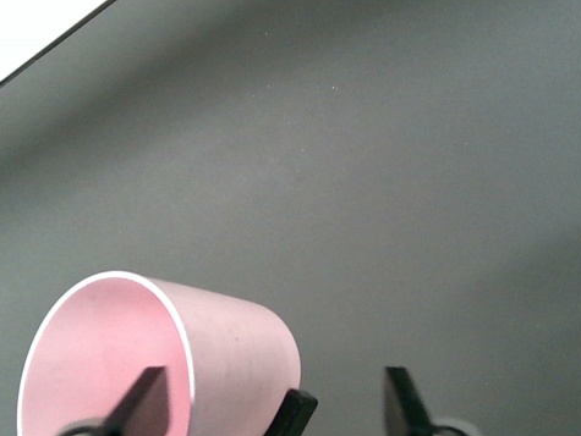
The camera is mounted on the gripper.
- pixel of the cup wall: (x=231, y=345)
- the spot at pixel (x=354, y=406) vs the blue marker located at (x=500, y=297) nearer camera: Not in the image.
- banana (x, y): No banana in this image.
